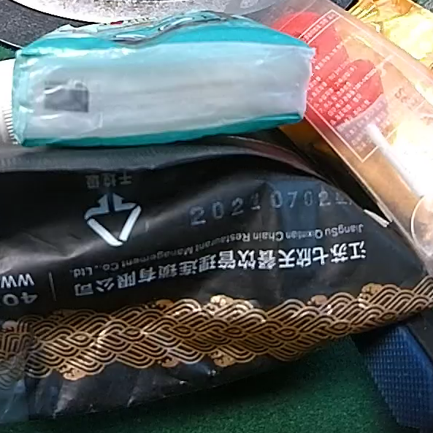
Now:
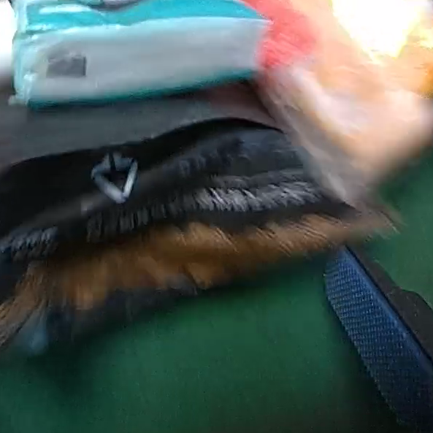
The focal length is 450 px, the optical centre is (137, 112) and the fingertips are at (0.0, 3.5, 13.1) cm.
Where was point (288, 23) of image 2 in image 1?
[344, 76]
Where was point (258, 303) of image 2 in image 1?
[293, 393]
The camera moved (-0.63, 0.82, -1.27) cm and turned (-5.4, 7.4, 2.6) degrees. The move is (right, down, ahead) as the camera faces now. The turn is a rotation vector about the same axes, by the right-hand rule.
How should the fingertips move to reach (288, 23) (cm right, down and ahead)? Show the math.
Match in image 1: (344, 76)
Lens distortion: too large to triangulate
Depth ~ 12.1 cm
Right of the camera ~ 4.3 cm
Down from the camera ~ -2.5 cm
From the fingertips = (right, down, depth) - fingertips = (4.3, -2.5, 12.1) - (0.0, 3.5, 13.1) = (4.3, -6.0, -1.0) cm
Would the fingertips close on that exact spot? no
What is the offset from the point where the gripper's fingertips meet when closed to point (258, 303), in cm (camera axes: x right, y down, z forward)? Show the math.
Match in image 1: (293, 393)
Lens distortion: too large to triangulate
Depth ~ 11.4 cm
Right of the camera ~ 3.4 cm
Down from the camera ~ 5.3 cm
From the fingertips = (right, down, depth) - fingertips = (3.4, 5.3, 11.4) - (0.0, 3.5, 13.1) = (3.4, 1.8, -1.7) cm
Would the fingertips close on that exact spot? maybe
